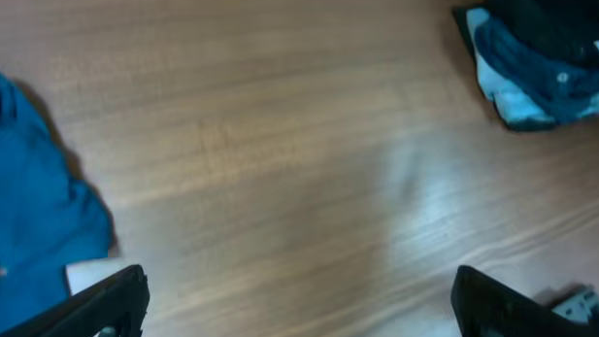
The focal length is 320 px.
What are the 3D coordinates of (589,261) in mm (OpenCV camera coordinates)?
(541, 174, 575)

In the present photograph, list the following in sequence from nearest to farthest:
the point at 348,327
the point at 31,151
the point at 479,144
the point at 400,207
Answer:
1. the point at 31,151
2. the point at 348,327
3. the point at 400,207
4. the point at 479,144

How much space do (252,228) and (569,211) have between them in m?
0.611

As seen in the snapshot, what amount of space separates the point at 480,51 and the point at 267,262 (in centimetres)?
57.4

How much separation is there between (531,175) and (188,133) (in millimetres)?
635

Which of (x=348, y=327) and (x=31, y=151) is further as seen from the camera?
(x=348, y=327)

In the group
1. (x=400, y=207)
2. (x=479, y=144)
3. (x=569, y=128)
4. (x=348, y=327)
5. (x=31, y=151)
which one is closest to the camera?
(x=31, y=151)

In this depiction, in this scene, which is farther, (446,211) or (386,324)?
(446,211)

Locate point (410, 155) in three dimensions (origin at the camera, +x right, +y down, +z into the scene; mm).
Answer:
(194, -22, 549)

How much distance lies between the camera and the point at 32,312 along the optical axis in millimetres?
350

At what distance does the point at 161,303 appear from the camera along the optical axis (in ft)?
1.282

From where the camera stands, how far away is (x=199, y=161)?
457 millimetres

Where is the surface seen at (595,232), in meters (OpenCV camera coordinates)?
(0.576, 0.125, 0.600)

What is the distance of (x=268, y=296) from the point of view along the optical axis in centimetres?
42.3

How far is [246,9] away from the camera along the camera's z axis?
1.838 feet

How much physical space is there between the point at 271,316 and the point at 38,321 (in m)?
0.392

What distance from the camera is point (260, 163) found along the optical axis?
478 mm

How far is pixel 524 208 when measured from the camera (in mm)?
576

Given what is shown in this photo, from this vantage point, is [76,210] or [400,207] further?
[400,207]

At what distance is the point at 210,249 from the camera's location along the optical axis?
1.391 feet

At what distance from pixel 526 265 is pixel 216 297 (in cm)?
51.9

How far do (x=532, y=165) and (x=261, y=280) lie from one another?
568 millimetres

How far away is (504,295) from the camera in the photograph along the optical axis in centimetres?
7.2
